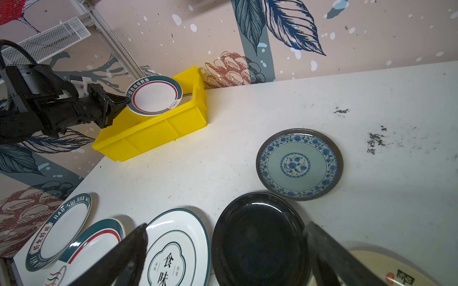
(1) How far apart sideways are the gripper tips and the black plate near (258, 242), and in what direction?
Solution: right 4.7 cm
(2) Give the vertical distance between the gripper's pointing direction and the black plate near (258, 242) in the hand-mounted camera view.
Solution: down 16.1 cm
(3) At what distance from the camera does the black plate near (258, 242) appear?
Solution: 25.6 cm
